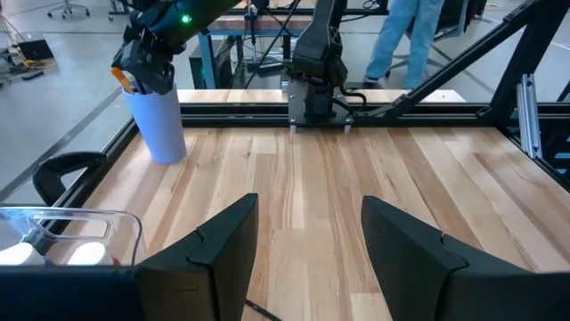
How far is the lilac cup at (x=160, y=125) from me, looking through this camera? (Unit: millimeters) 445
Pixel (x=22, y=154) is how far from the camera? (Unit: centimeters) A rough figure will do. 198
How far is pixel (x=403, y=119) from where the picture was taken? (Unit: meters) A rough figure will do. 0.58
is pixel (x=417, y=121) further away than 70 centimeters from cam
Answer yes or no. no
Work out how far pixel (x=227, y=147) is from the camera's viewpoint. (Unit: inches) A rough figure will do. 21
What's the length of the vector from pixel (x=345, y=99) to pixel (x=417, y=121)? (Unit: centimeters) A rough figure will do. 15
